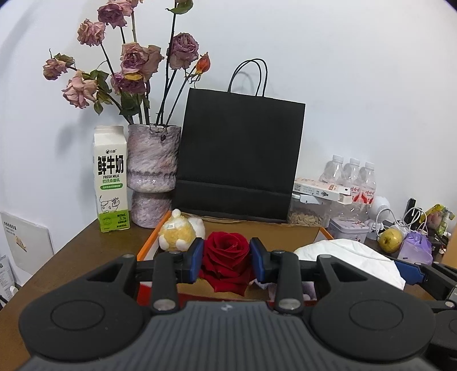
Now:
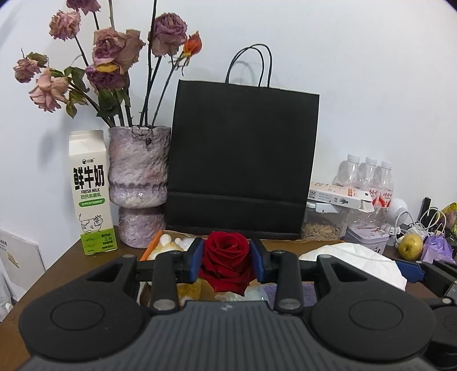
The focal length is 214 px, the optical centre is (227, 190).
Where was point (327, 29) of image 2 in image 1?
[320, 44]
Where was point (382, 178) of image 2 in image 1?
[365, 177]
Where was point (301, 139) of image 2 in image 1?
[288, 140]
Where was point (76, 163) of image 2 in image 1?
[100, 152]
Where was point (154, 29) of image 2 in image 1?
[172, 46]
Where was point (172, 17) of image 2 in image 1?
[186, 37]
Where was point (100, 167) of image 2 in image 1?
[121, 157]
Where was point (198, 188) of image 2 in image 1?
[202, 177]
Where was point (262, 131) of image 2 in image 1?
[256, 133]
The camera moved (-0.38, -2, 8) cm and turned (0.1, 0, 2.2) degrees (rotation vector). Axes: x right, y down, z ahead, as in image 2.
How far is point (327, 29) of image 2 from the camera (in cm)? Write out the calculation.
Match in image 1: (320, 44)
Lens distortion: too large to triangulate
Estimated depth: about 37.9 cm
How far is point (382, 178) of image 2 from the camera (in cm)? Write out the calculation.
Match in image 1: (365, 177)
Lens distortion: too large to triangulate
Estimated depth: about 45.6 cm
